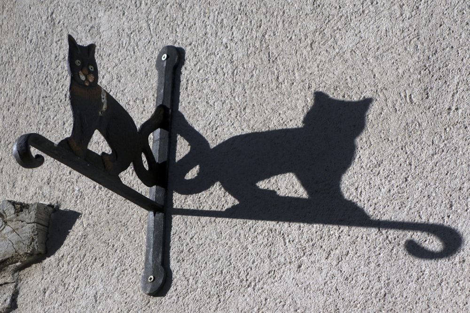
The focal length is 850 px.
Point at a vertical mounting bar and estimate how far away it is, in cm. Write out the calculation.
Pixel: (159, 192)
Endpoints: (152, 294), (168, 45)
Size in the image = √((168 - 152)² + (294 - 45)²) = 250 px
True size ≈ 25.0 cm
Depth = focal length × true size / size in the image = 850 × 25.0 / 250 = 85.0 cm
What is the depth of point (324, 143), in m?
0.791
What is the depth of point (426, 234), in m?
0.723
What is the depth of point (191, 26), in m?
0.905
